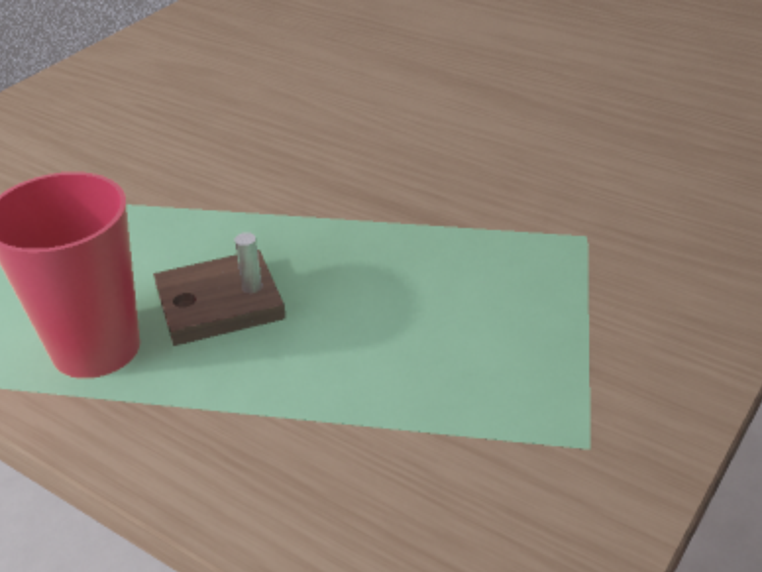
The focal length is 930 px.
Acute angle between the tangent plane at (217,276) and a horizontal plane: 0°
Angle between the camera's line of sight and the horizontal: 38°
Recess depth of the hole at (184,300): 0.7 cm
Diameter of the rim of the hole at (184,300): 1.6 cm
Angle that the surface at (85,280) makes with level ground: 83°
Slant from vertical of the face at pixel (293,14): 90°
